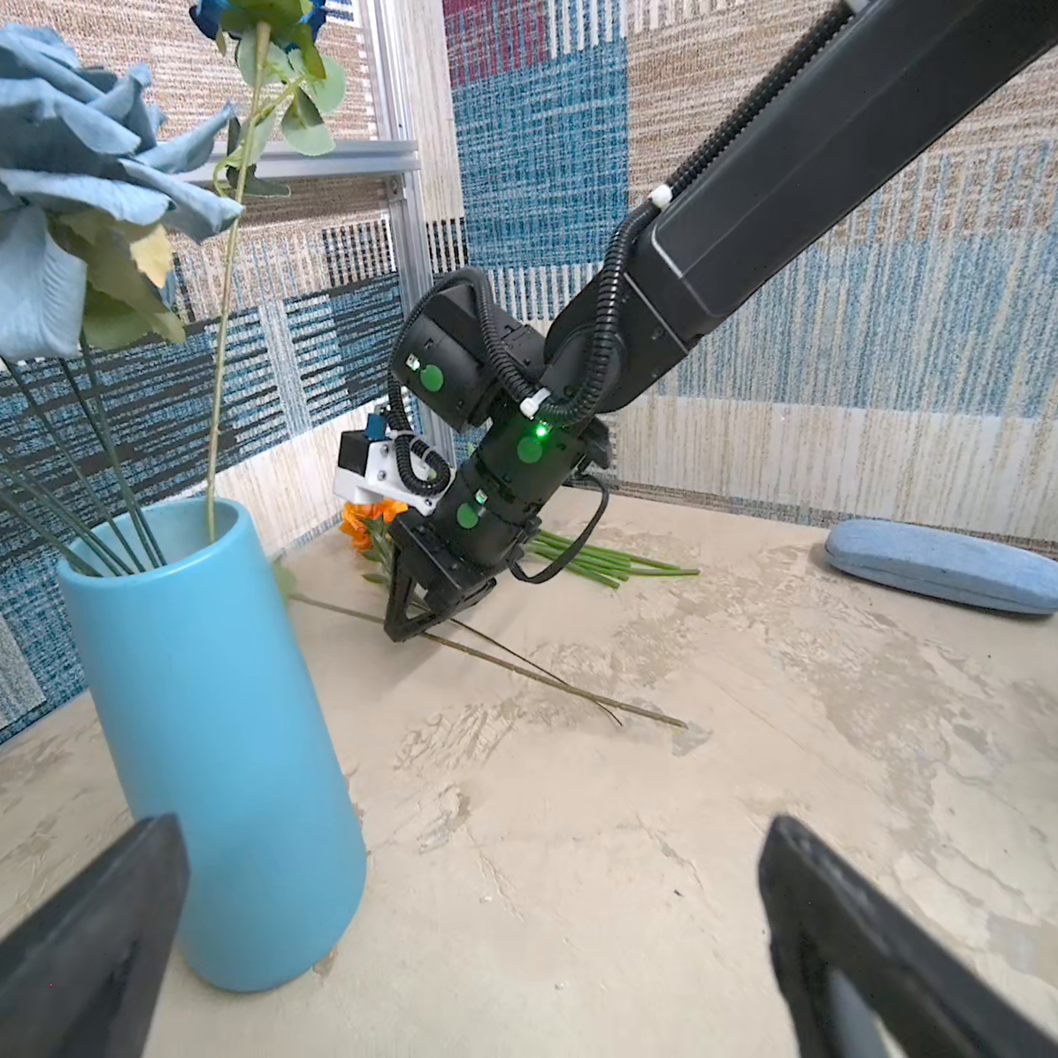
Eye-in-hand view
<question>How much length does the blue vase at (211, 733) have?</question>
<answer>0.22 m</answer>
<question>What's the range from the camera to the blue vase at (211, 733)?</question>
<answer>0.24 m</answer>
